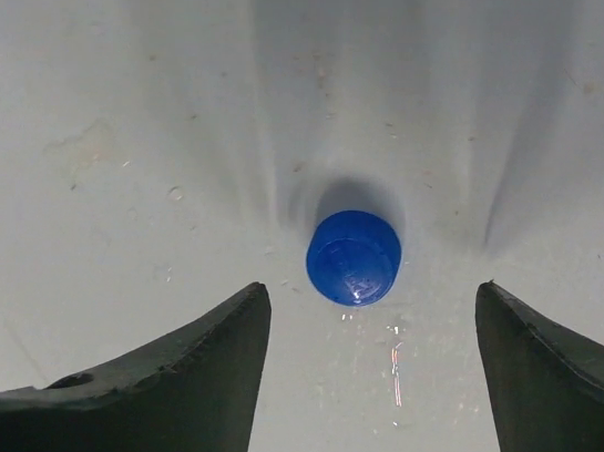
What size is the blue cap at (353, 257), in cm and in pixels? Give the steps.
Real size ~ 3.0 cm
Edges: (336, 301), (371, 214)
Size in the image = sqrt((371 - 336)**2 + (301 - 214)**2) = 94 px
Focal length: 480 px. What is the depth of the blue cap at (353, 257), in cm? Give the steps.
Distance = focal length * real size / size in the image = 480 * 3.0 / 94 = 15.3 cm
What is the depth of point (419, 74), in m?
0.134
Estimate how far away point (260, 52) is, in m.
0.137
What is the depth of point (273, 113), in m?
0.144
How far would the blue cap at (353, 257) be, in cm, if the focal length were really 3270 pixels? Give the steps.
Distance = focal length * real size / size in the image = 3270 * 3.0 / 94 = 104.4 cm
